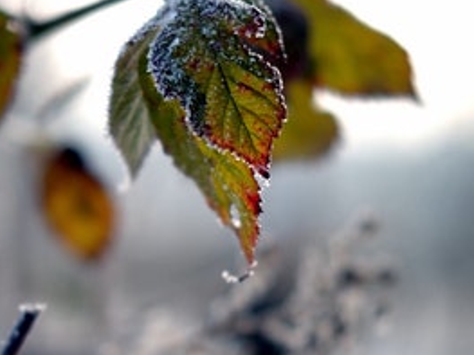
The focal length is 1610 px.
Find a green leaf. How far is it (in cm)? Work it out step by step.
Pixel: (206, 166)
Endpoints: (141, 54), (255, 254)
Span in pixels = sqrt((255 - 141)^2 + (254 - 54)^2) = 230 px
Physical span ≈ 3.9 cm
Depth = focal length * physical span / span in pixels = 1610 * 3.9 / 230 = 27.3 cm
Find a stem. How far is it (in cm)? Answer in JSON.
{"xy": [89, 8], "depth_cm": 32.7}
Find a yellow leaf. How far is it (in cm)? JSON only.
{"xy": [350, 49], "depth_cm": 33.8}
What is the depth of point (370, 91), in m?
0.339
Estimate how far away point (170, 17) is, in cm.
25.9
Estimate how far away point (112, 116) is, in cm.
28.3
